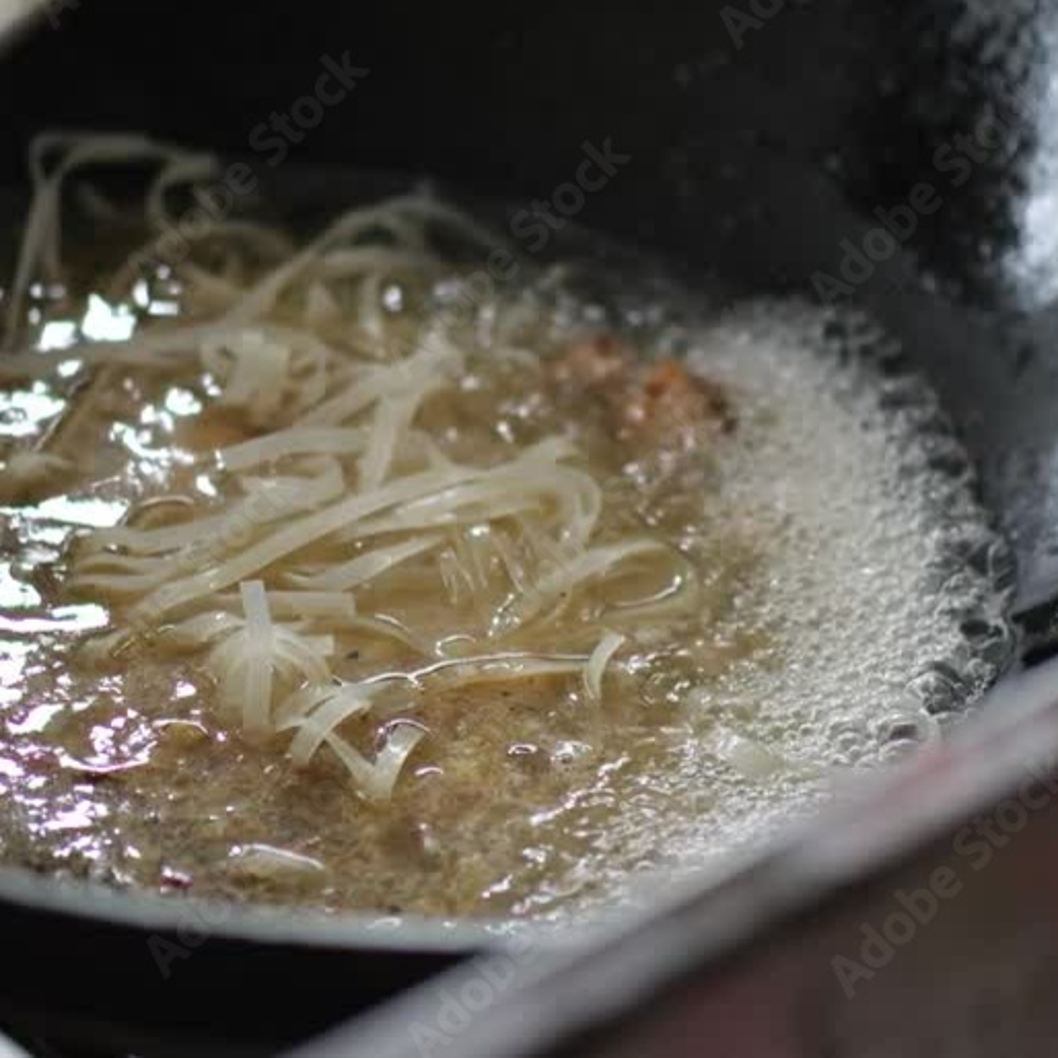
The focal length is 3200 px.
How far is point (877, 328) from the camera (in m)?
0.56
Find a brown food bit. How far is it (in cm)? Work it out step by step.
Location: (645, 390)
Edge pixels: (562, 357), (733, 422)
Apparent size = sqrt((733 - 562)**2 + (422 - 357)**2) = 183 px
Real size ~ 3.1 cm
Distance = focal length * real size / apparent size = 3200 * 3.1 / 183 = 54.2 cm
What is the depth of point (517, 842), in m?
0.46
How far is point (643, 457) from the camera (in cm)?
53.0
